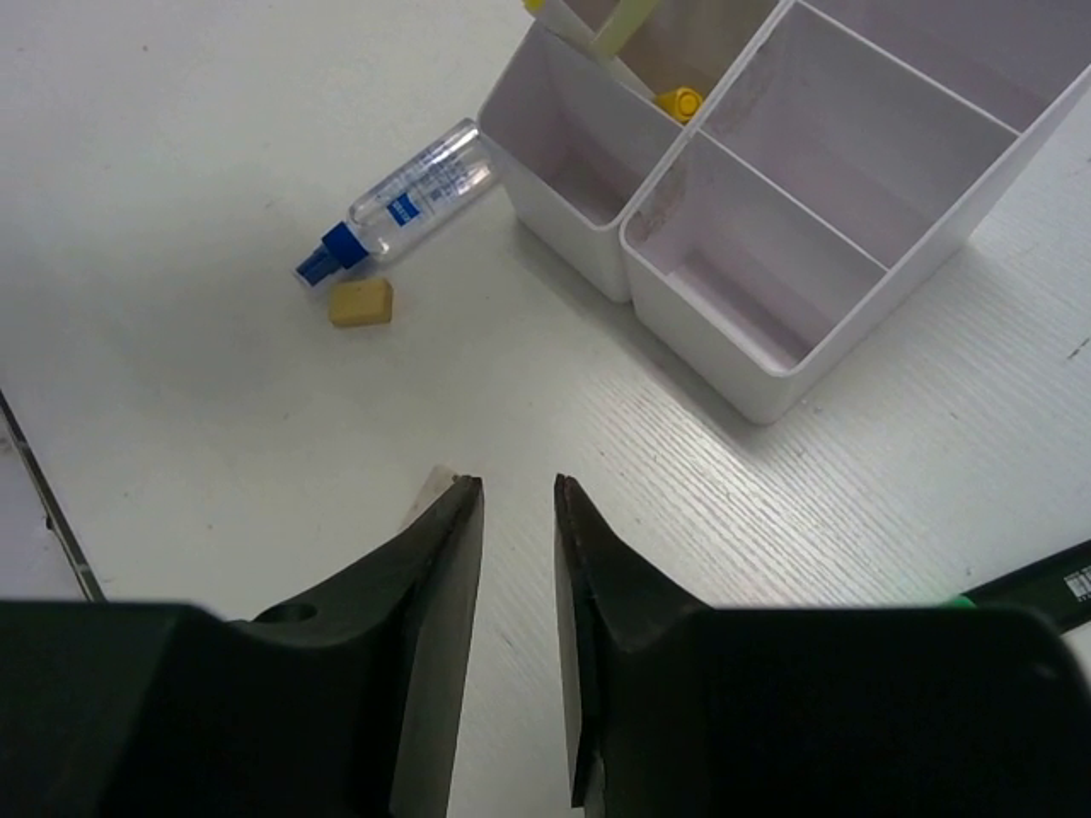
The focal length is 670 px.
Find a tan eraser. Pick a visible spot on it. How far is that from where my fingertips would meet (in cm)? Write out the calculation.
Where the fingertips would meet: pixel (517, 493), depth ≈ 14.9 cm
Tan eraser: pixel (358, 302), depth ≈ 36.4 cm
Forward = object depth − fingertip depth = 36.4 − 14.9 = 21.5 cm
Right of the fingertips ≈ -9.6 cm
Down from the fingertips ≈ -8.0 cm
Distance = √(forward² + right² + down²) = √(21.5² + (-9.6)² + (-8.0)²) = 24.9 cm
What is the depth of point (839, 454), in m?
0.301
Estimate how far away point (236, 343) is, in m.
0.388
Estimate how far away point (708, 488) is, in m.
0.308
